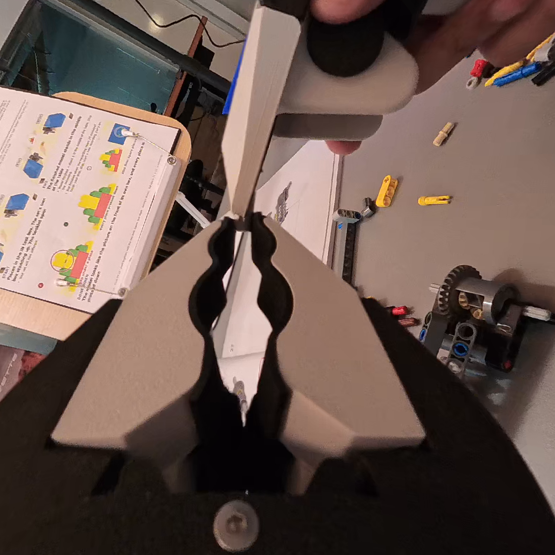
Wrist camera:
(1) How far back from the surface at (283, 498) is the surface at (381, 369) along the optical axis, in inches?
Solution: 1.0 in.
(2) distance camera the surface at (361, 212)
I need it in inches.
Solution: 11.8 in.
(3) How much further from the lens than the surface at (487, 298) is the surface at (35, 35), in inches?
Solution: 140.9 in.
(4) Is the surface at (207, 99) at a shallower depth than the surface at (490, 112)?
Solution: No.
